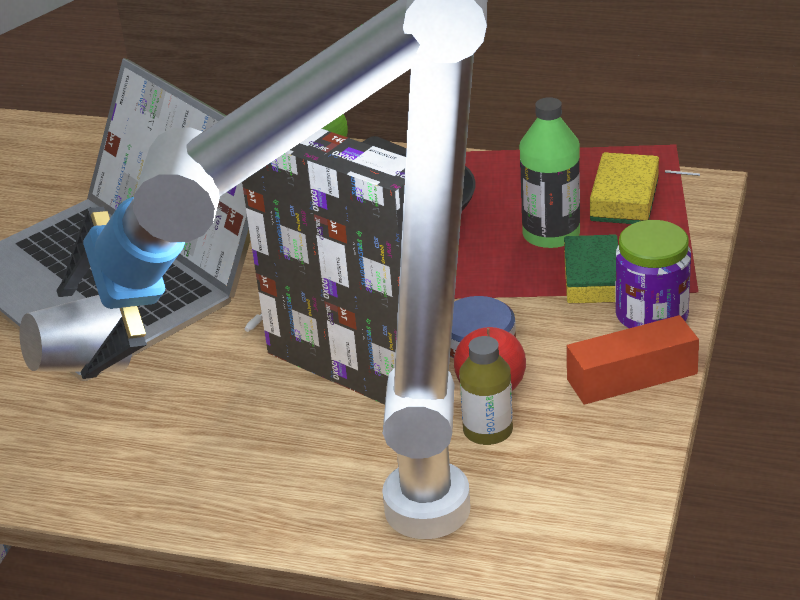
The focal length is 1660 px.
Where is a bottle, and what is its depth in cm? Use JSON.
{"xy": [549, 178], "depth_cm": 193.7}
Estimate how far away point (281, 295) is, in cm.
179.4
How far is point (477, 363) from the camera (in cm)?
167.1
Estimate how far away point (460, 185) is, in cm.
140.3
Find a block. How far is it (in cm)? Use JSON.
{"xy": [632, 359], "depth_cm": 174.4}
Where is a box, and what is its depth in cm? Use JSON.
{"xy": [330, 258], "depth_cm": 170.7}
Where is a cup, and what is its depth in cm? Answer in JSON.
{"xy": [68, 335], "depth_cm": 150.5}
